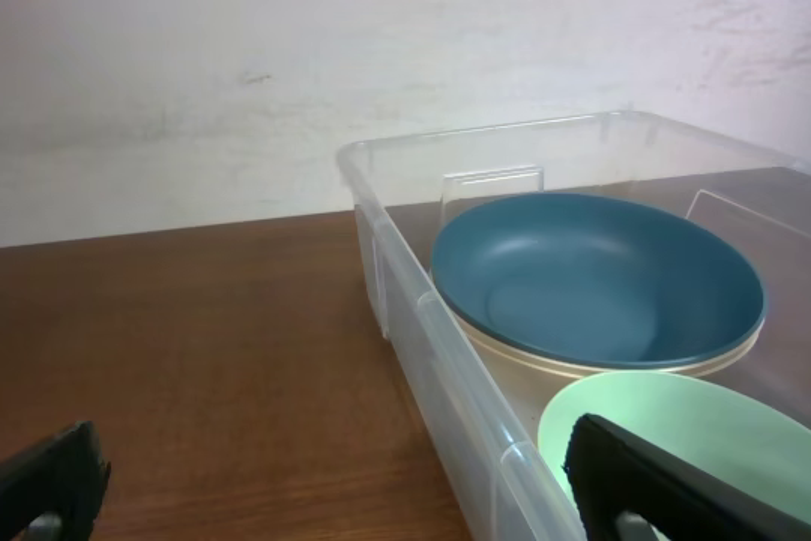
Question: Lateral shift needed to align the end effector with the pale green bowl at (697, 420)? Answer in centimeters. Reply in plain English.
Answer: From here, 18 cm to the right.

Question: How much lateral travel brings the tool tip in line with the container at (628, 155)? Answer in centimeters. Reply in plain English.
Answer: Looks like 26 cm to the right.

Question: How far ahead, along the approach direction, is the container at (628, 155) from the gripper fingers? Answer in centimeters. Reply in plain English.
Answer: Estimated 36 cm.

Question: Tell me the distance from the camera to the blue dish at (595, 280). Answer in centimeters. Reply in plain English.
Answer: Maybe 39 cm.

